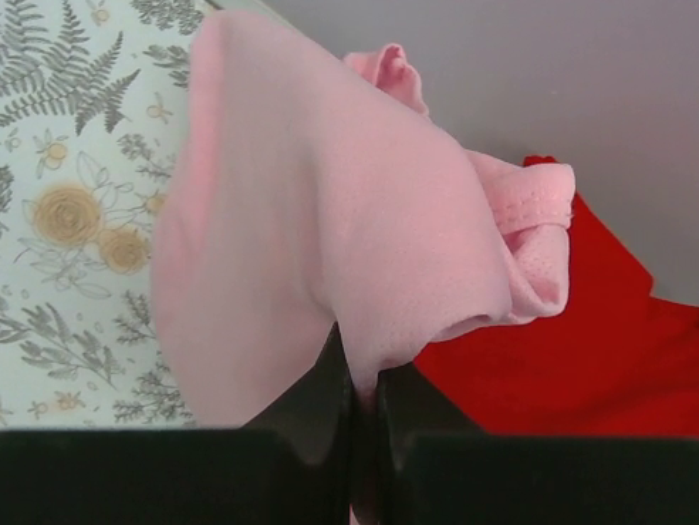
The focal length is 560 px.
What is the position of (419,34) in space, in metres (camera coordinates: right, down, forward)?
(0.045, -0.146, 0.356)

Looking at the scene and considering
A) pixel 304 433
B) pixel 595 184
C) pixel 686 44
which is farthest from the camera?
pixel 595 184

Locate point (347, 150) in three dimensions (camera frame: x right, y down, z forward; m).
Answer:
(0.000, -0.025, 0.125)

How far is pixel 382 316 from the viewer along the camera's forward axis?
0.355 ft

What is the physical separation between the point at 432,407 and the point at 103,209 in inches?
13.34

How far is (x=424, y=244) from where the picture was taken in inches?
4.36

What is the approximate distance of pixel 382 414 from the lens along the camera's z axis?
0.09 meters

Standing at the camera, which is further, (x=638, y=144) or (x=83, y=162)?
(x=83, y=162)

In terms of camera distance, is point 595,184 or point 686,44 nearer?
point 686,44

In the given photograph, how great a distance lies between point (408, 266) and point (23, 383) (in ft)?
1.08

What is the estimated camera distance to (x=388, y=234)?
0.11 meters

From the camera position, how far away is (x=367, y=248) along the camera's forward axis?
0.377ft

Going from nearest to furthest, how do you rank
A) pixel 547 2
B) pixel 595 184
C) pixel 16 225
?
pixel 547 2 → pixel 16 225 → pixel 595 184

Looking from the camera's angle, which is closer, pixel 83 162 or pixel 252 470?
pixel 252 470

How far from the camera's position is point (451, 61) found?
1.181ft

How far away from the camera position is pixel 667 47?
0.26 metres

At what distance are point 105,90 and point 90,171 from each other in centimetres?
5.7

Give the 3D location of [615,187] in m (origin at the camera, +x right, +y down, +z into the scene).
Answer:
(0.182, -0.052, 0.373)

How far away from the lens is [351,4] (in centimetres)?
36.7

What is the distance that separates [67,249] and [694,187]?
1.298 feet

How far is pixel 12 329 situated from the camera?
0.35 m

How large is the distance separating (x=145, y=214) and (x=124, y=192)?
19 mm

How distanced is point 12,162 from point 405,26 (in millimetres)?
265
